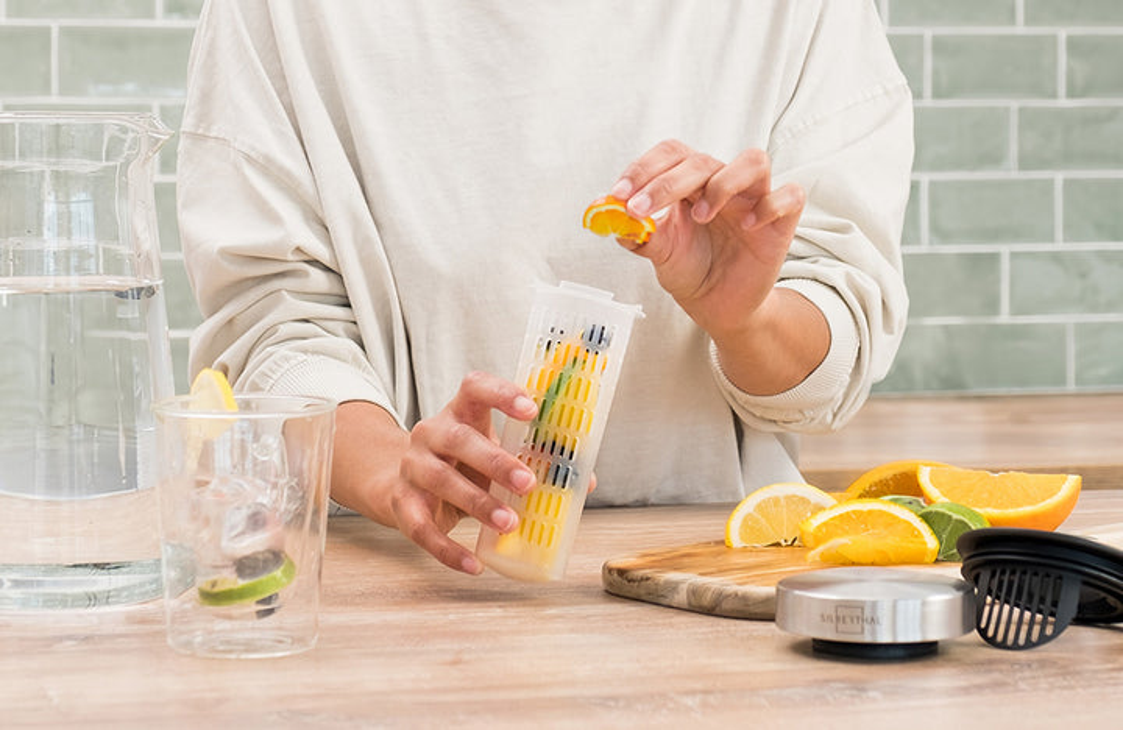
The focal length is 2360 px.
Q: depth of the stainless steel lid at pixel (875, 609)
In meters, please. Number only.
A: 1.12
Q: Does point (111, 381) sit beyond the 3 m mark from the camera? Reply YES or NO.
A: NO.
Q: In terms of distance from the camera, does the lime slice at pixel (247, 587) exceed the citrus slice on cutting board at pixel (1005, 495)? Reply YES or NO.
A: NO.
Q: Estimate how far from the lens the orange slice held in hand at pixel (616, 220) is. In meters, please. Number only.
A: 1.28
